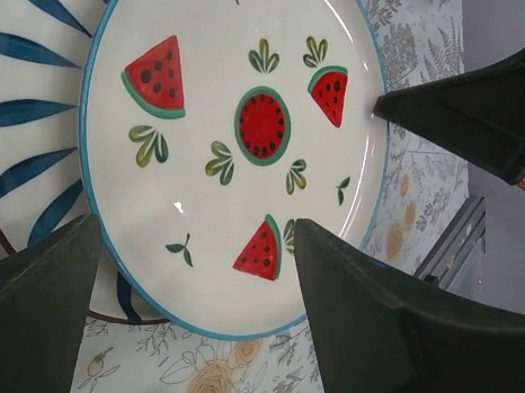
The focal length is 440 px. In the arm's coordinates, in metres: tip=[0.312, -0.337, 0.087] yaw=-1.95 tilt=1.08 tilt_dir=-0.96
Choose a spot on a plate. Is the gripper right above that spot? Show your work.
Plate: pixel (234, 79)
Going straight down, the gripper lands at: (117, 213)
Offset right in the image ≈ 0.066 m
Offset up in the image ≈ 0.062 m
Image right, in the arm's axes = (cos(yaw), sin(yaw)) = (cos(-1.95), sin(-1.95)) = (-0.370, -0.929)
Image up, in the arm's axes = (-sin(yaw), cos(yaw)) = (0.929, -0.370)
Move = offset right × image right + offset up × image up = 0.066 × (-0.370, -0.929) + 0.062 × (0.929, -0.370) = (0.033, -0.084) m
New position = tip + move = (0.312, -0.337) + (0.033, -0.084) = (0.345, -0.421) m
Distance to move = √(0.033² + (-0.084)²) = 0.090 m
Lined up (within 0.02 m)? 0.090 ≥ 0.02, so no
